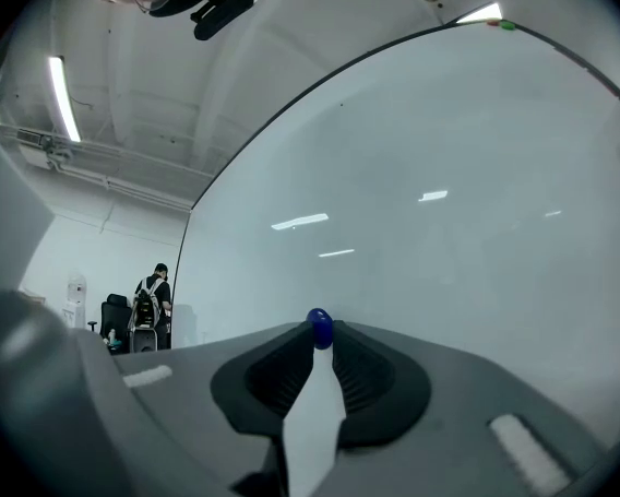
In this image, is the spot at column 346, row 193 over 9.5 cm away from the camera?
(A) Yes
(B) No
(A)
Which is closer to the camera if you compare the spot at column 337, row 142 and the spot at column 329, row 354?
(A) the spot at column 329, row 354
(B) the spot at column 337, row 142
(A)
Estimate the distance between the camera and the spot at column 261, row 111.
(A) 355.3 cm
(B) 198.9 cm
(B)
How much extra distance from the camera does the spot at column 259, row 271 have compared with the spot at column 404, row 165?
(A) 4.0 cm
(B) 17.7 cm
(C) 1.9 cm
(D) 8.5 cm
(D)
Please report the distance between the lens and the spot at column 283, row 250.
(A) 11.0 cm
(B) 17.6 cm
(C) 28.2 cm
(B)
